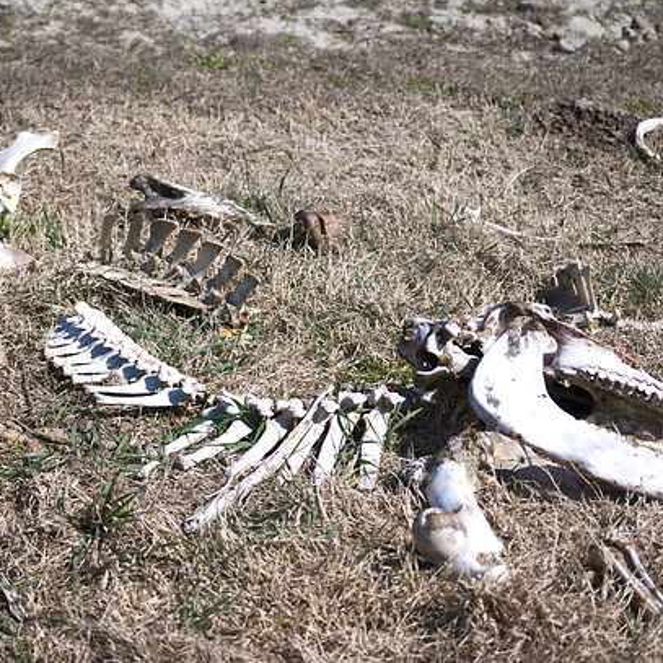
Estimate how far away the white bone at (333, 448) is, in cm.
269.9
